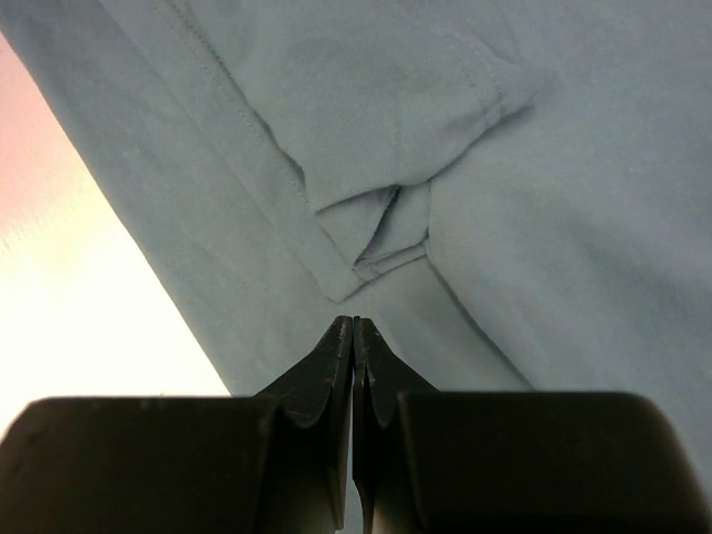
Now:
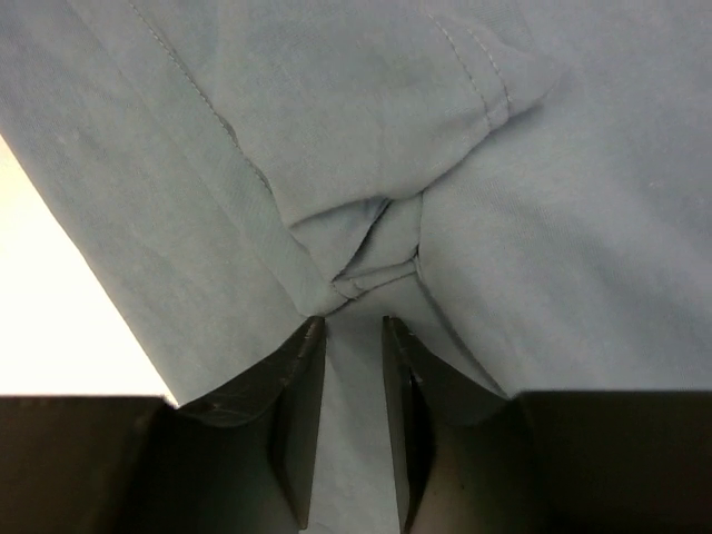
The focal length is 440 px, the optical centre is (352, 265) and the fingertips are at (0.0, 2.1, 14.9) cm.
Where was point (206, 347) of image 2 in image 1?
[244, 328]
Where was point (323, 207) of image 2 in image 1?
[347, 194]
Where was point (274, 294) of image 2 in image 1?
[302, 279]
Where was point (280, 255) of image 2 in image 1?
[308, 243]
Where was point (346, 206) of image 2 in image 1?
[366, 193]
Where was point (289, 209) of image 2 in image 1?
[318, 196]
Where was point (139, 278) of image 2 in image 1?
[188, 269]
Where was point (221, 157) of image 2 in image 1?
[257, 162]
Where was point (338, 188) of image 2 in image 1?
[361, 177]
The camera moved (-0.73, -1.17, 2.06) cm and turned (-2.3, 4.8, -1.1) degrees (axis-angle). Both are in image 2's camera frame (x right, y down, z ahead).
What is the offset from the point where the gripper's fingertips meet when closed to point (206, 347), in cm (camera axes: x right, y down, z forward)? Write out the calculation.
Match in image 1: (244, 328)
Lens distortion: small
Without the rotation = (244, 328) rotated by (2.3, -4.8, 1.1) degrees = (204, 309)
Parallax in y = 309 - 347 = -38 px
Pixels from centre = 309 - 265 = 44 px
Depth = (focal length * move down - pixels from centre * move ahead) / parallax = (440 * (-1.17) - 44 * 2.06) / (-38) = (-514.8 - 90.64) / (-38) = -605.44 / (-38) = 15.9 cm
Right of the camera = (x - centre x) * depth / focal length = (206 - 352) * 15.9 / 440 = -5.3 cm
Down from the camera = (y - centre y) * depth / focal length = (347 - 265) * 15.9 / 440 = 3.0 cm
From the fingertips = (right, down, depth) - fingertips = (-5.3, 3.0, 15.9) - (0.0, 2.1, 14.9) = (-5.3, 0.9, 1.0) cm
If I closed now, would that point be between the fingertips? no
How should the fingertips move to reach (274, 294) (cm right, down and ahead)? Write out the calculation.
Match in image 1: (302, 279)
Lens distortion: small
Without the rotation = (302, 279) rotated by (2.3, -4.8, 1.1) degrees = (264, 260)
Parallax in y = 260 - 294 = -34 px
Pixels from centre = 260 - 265 = -5 px
Depth = (focal length * move down - pixels from centre * move ahead) / parallax = (440 * (-1.17) - (-5) * 2.06) / (-34) = (-514.8 - (-10.3)) / (-34) = -504.5 / (-34) = 14.8 cm
Right of the camera = (x - centre x) * depth / focal length = (274 - 352) * 14.8 / 440 = -2.6 cm
Down from the camera = (y - centre y) * depth / focal length = (294 - 265) * 14.8 / 440 = 1.0 cm
From the fingertips = (right, down, depth) - fingertips = (-2.6, 1.0, 14.8) - (0.0, 2.1, 14.9) = (-2.6, -1.1, -0.1) cm
If I closed now, would that point be between the fingertips? maybe
